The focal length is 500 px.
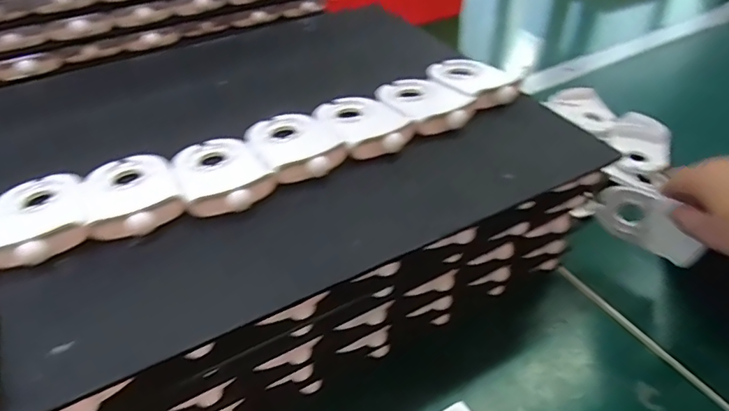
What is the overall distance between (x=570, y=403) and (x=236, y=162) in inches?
11.93

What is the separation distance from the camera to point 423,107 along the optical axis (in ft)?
1.347

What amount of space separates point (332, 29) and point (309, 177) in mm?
281

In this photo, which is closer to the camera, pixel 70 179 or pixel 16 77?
pixel 70 179

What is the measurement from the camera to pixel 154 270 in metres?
0.296

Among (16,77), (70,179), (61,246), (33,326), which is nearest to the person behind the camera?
(33,326)

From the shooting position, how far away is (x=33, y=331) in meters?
0.260

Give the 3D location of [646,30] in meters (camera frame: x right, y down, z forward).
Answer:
(1.219, -0.755, 2.169)

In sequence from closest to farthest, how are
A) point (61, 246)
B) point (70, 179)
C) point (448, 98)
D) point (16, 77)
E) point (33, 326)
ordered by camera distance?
point (33, 326) < point (61, 246) < point (70, 179) < point (448, 98) < point (16, 77)

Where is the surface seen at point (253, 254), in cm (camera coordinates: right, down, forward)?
(-6.9, 3.1, 30.7)

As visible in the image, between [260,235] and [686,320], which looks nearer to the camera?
[260,235]

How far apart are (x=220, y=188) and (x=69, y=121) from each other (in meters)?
0.251

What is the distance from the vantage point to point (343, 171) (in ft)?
1.198

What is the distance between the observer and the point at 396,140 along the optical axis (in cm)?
36.8

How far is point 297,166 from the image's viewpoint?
1.125 feet

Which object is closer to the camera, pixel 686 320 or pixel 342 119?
pixel 342 119

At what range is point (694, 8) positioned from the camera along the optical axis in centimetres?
177.5

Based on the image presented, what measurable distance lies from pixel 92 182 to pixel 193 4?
27.6 centimetres

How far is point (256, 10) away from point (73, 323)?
425 mm

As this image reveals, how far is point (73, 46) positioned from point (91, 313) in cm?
35.6

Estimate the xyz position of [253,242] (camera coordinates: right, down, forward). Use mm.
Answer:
(-70, 23, 312)

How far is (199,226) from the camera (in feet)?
1.035

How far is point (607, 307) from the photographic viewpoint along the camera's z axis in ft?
1.431
